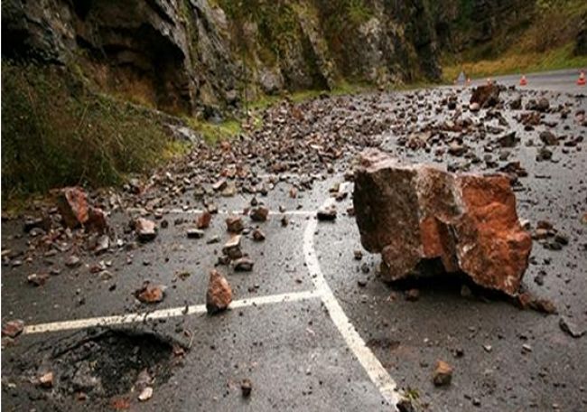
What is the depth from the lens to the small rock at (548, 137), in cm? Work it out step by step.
Edges: (540, 132), (557, 144)
True span across the view ≈ 37.0 cm
Span in the image = √((557 − 540)² + (144 − 132)²) = 21 px
Focal length ≈ 520 px
Depth = focal length × true span ÷ span in the image = 520 × 37.0 ÷ 21 = 916.2 cm
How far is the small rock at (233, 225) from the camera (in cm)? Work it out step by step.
Edges: (225, 224), (244, 224)
True span across the view ≈ 24.4 cm
Span in the image = 244 − 225 = 19 px
Depth = focal length × true span ÷ span in the image = 520 × 24.4 ÷ 19 = 667.8 cm
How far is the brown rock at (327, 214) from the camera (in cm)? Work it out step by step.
Edges: (316, 213), (336, 213)
True span across the view ≈ 27.7 cm
Span in the image = 336 − 316 = 20 px
Depth = focal length × true span ÷ span in the image = 520 × 27.7 ÷ 20 = 720.2 cm
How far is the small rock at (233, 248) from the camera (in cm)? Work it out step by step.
Edges: (233, 235), (233, 259)
True span across the view ≈ 27.2 cm
Span in the image = 259 − 235 = 24 px
Depth = focal length × true span ÷ span in the image = 520 × 27.2 ÷ 24 = 589.3 cm
